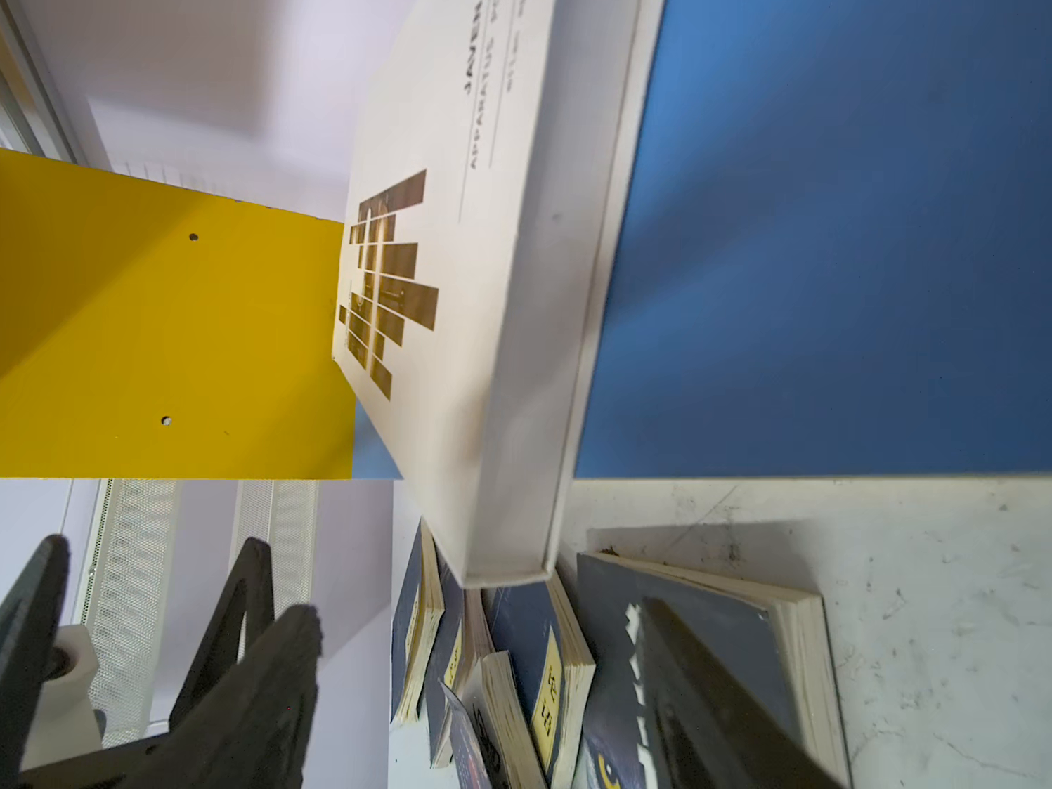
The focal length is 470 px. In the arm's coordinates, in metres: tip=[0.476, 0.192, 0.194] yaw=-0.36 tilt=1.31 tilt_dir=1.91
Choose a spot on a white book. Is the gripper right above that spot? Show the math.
White book: at (504, 102)
Where the gripper would land: (945, 590)
Offset right in the image ≈ 0.022 m (as if seen from straight overhead; perspective puts the point's pixel left of the landing spot)
Offset up in the image ≈ 0.107 m
Image right, in the arm's axes = (cos(yaw), sin(yaw)) = (cos(-0.36), sin(-0.36)) = (0.936, -0.352)
Image up, in the arm's axes = (-sin(yaw), cos(yaw)) = (0.352, 0.936)
Move = offset right × image right + offset up × image up = 0.022 × (0.936, -0.352) + 0.107 × (0.352, 0.936) = (0.058, 0.092) m
New position = tip + move = (0.476, 0.192) + (0.058, 0.092) = (0.534, 0.284) m
Length of the move = √(0.058² + 0.092²) = 0.109 m
Lined up (within 0.02 m)? 0.109 ≥ 0.02, so no
